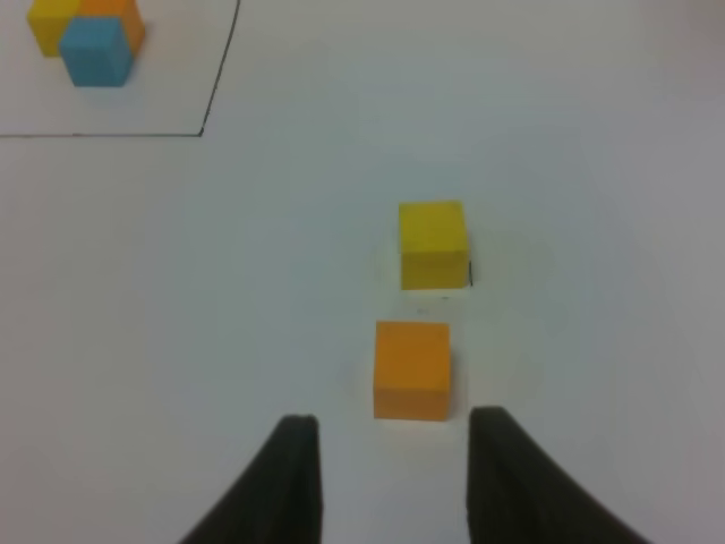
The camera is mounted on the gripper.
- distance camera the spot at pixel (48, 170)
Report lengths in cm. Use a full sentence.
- The range from the camera to the spot at pixel (48, 170) is 50.7 centimeters.
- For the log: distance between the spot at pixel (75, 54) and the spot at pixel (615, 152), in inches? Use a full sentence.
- From the spot at pixel (75, 54) to the spot at pixel (615, 152) it is 16.4 inches.
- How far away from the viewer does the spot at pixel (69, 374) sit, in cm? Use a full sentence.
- From the viewpoint of this photo, the spot at pixel (69, 374) is 40.2 centimeters away.
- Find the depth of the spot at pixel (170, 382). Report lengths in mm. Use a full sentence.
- Measured from the camera, the spot at pixel (170, 382) is 398 millimeters away.
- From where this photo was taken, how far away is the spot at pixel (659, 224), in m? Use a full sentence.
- The spot at pixel (659, 224) sits 0.463 meters from the camera.
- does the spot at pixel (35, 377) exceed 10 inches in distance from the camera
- Yes
